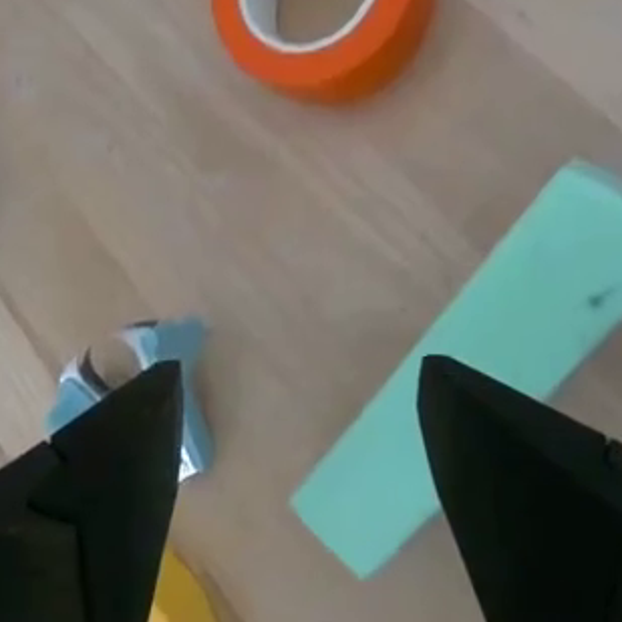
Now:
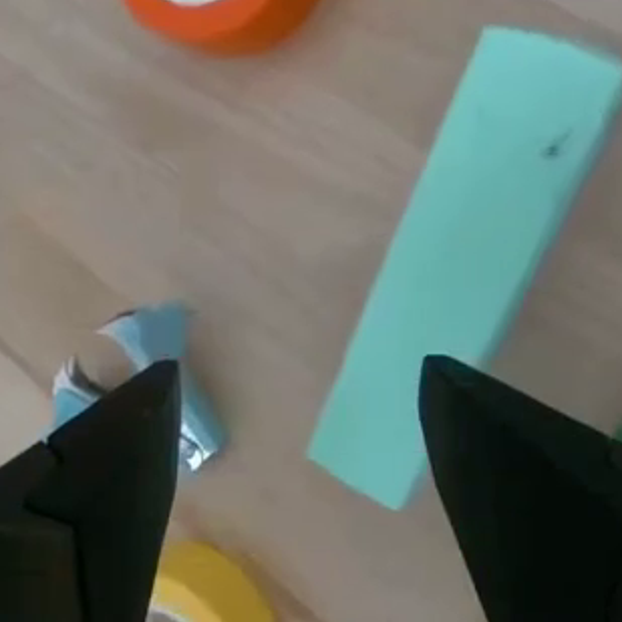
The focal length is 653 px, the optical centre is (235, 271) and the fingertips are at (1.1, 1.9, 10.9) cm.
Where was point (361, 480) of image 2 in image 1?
[336, 542]
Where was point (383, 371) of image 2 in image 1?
[385, 447]
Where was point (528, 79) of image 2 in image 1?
[592, 230]
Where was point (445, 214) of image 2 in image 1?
[482, 329]
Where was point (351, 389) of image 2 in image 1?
[348, 454]
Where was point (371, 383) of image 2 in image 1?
[370, 454]
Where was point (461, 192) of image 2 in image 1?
[502, 313]
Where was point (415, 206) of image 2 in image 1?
[456, 313]
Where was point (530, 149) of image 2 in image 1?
[576, 294]
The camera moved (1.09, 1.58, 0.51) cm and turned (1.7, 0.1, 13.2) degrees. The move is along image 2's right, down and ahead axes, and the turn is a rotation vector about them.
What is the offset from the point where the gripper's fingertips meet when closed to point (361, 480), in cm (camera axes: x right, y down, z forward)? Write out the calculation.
Match in image 1: (336, 542)
Lens distortion: small
With the camera's turn undone = (336, 542) rotated by (-1.7, -0.1, -13.2) degrees = (398, 534)
Disparity in y = 534 - 480 = 54 px
Pixels from centre = 534 - 271 = 263 px
Depth = (focal length * move down - pixels from centre * move ahead) / disparity = (653 * 1.58 - 263 * 0.51) / 54 = (1031.74 - 134.13) / 54 = 897.61 / 54 = 16.6 cm
Right of the camera = (x - centre x) * depth / focal length = (361 - 235) * 16.6 / 653 = 3.2 cm
Down from the camera = (y - centre y) * depth / focal length = (480 - 271) * 16.6 / 653 = 5.3 cm
Offset = (right, down, depth) - fingertips = (3.2, 5.3, 16.6) - (1.1, 1.9, 10.9) = (2.1, 3.4, 5.7) cm
Between the fingers? no
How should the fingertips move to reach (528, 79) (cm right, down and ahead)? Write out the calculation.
Match in image 1: (592, 230)
Lens distortion: small
With the camera's turn undone = (592, 230) rotated by (-1.7, -0.1, -13.2) degrees = (573, 169)
Disparity in y = 169 - 79 = 90 px
Pixels from centre = 169 - 271 = -102 px
Depth = (focal length * move down - pixels from centre * move ahead) / disparity = (653 * 1.58 - (-102) * 0.51) / 90 = (1031.74 - (-52.02)) / 90 = 1083.76 / 90 = 12.0 cm
Right of the camera = (x - centre x) * depth / focal length = (528 - 235) * 12.0 / 653 = 5.4 cm
Down from the camera = (y - centre y) * depth / focal length = (79 - 271) * 12.0 / 653 = -3.5 cm
Offset = (right, down, depth) - fingertips = (5.4, -3.5, 12.0) - (1.1, 1.9, 10.9) = (4.3, -5.4, 1.1) cm
Between the fingers? no
